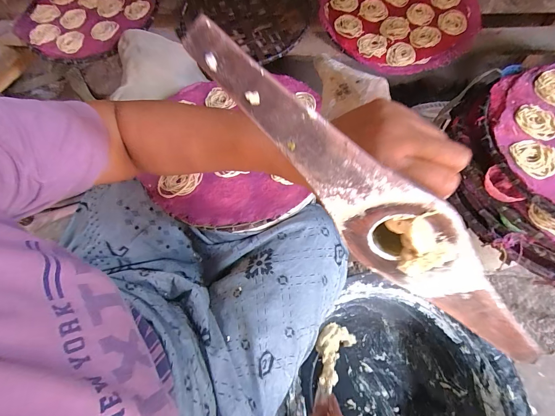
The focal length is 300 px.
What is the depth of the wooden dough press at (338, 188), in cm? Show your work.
Edge pixels: (192, 24), (538, 356)
Actual size ≈ 29.5 cm
Size in pixels = √((538 - 192)² + (356 - 24)²) = 480 px
Distance = focal length × actual size / size in pixels = 300 × 29.5 / 480 = 18.4 cm
